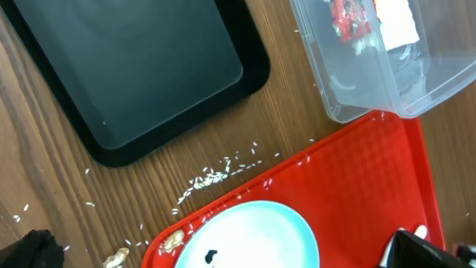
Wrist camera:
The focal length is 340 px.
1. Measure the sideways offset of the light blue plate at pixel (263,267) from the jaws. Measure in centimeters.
right 4.4 centimeters
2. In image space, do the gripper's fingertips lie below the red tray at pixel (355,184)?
yes
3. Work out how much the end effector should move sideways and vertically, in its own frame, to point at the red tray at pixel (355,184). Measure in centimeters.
right 17.0 centimeters and down 19.2 centimeters
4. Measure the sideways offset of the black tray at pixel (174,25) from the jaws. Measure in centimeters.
left 4.9 centimeters
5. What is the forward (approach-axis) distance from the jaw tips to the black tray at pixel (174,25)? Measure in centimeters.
around 27.4 centimeters
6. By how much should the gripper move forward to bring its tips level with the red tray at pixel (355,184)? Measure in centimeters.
around 29.9 centimeters
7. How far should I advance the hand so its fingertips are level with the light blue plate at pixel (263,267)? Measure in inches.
around 8.3 inches
